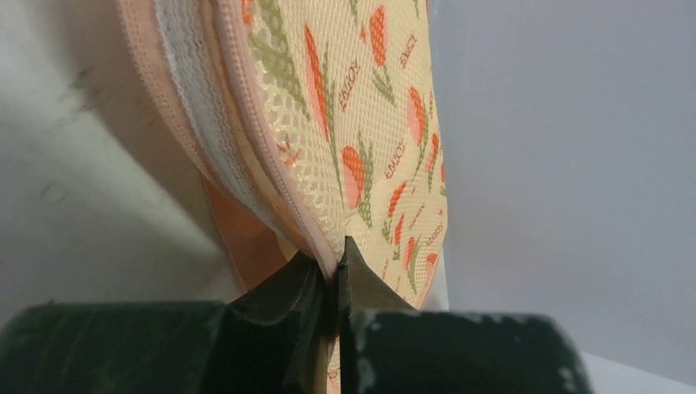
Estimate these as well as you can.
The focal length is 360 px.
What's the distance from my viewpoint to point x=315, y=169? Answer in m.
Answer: 0.095m.
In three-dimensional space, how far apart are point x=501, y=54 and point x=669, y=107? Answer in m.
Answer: 0.135m
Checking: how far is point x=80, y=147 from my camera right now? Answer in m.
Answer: The depth is 0.080m.
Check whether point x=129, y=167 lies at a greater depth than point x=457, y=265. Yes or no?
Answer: No
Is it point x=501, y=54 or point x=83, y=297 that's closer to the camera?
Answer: Point x=83, y=297, it seems.
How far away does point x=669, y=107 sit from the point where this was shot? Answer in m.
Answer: Approximately 0.276m.
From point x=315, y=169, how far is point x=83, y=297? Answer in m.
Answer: Approximately 0.065m.
